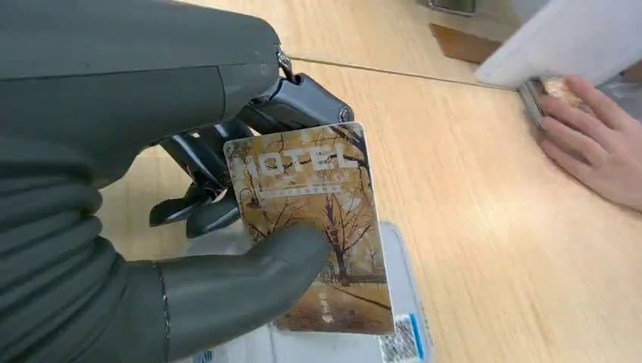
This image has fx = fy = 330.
What distance is the surface at (x=604, y=154) from the camera at (centimeters)? Return JSON. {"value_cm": 28.7}
Estimate the distance between the camera and the surface at (x=574, y=115). Give it in centimeters. Return JSON. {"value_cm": 30.1}
How far away from the viewer does the surface at (x=640, y=176) sit (centimeters)? Return JSON. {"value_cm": 28.1}
Can you tell how far the surface at (x=596, y=167) is from the camera (centimeters)? Return JSON. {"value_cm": 29.3}
What is the depth value of the surface at (x=568, y=168) (centimeters)? Return JSON. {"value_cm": 30.9}
Please report the distance between the lens and the surface at (x=614, y=164). Give it in centimeters. Return JSON. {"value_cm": 28.7}
depth from camera for the surface at (x=634, y=177)
Give it in centimeters. Return JSON. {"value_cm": 28.4}
